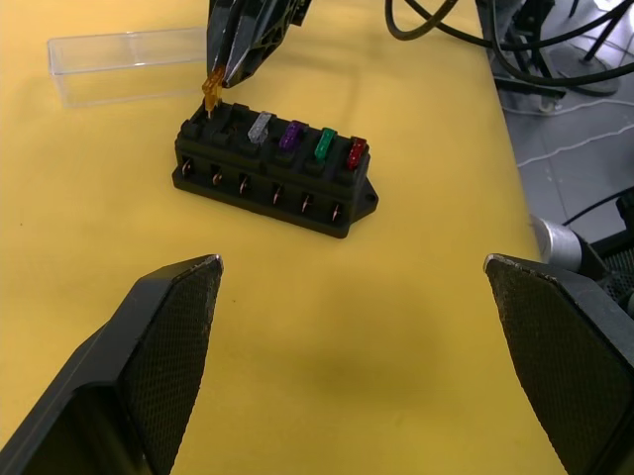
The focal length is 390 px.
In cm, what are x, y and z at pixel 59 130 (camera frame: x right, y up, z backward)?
(-14.2, 5.6, -21.2)

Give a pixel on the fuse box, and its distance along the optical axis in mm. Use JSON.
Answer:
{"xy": [274, 168], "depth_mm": 178}

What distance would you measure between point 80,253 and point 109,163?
5.6cm

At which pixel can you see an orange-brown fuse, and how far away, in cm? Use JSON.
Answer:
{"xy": [210, 83], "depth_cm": 18.5}

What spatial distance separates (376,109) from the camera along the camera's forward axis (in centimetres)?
25.2

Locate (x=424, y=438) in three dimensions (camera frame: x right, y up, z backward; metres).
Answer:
(0.038, -0.075, -0.139)

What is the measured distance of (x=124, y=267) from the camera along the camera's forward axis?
0.170 meters

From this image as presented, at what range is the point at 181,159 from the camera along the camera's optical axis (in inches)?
7.42

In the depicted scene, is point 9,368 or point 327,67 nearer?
point 9,368

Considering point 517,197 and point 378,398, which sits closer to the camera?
point 378,398

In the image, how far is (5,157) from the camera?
0.649 feet

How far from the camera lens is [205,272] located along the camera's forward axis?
91mm

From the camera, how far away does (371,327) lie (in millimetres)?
164

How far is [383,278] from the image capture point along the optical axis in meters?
0.180

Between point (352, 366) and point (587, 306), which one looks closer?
point (587, 306)

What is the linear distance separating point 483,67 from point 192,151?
0.780 ft

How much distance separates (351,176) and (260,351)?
84 mm

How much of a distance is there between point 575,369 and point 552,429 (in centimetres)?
1.6

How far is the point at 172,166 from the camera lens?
0.209m

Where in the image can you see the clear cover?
[124,66]
